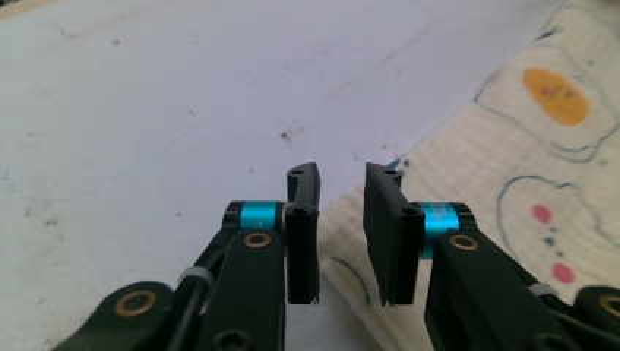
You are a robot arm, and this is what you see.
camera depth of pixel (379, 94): 7 inches.
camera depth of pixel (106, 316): 2 inches.
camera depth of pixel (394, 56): 8 inches.
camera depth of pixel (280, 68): 8 inches.
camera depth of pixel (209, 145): 7 inches.
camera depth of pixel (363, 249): 4 inches.
